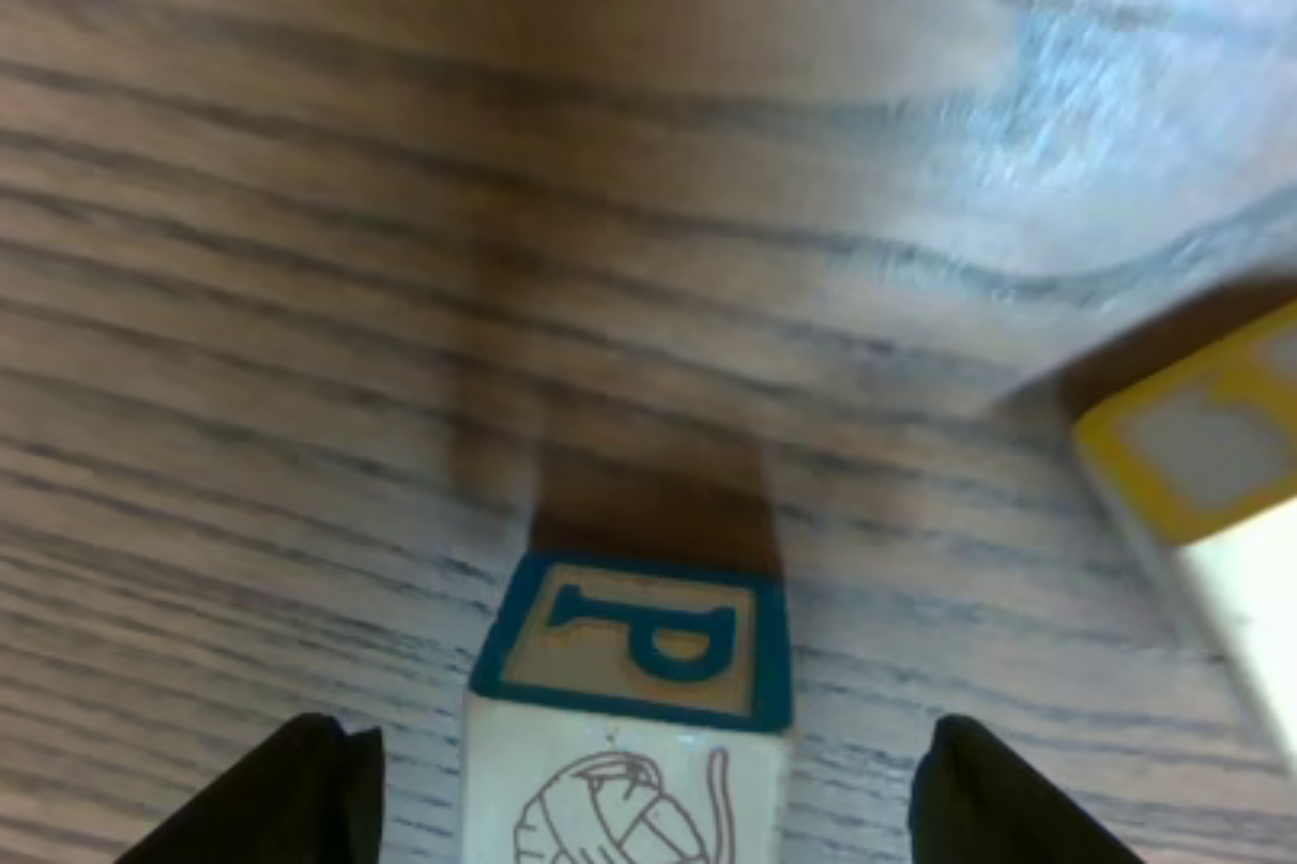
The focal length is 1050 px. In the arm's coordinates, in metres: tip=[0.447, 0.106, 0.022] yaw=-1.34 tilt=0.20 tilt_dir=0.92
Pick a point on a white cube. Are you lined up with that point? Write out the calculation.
White cube: at (630, 676)
Spot straight below the gripper: (601, 776)
Error right in the picture ≈ 0.002 m
Error up in the picture ≈ 0.009 m
Picture right, in the arm's axes = (cos(yaw), sin(yaw)) = (cos(-1.34), sin(-1.34)) = (0.229, -0.973)
Picture up, in the arm's axes = (-sin(yaw), cos(yaw)) = (0.973, 0.229)
Move = error right * picture right + error up * picture up = 0.002 * (0.229, -0.973) + 0.009 * (0.973, 0.229) = (0.009, 0.000) m
Goal = tip + move = (0.447, 0.106) + (0.009, 0.000) = (0.456, 0.106) m
Distance to move = sqrt(0.009^2 + 0.000^2) = 0.009 m
Lined up (within 0.02 m)? 0.009 < 0.02, so yes
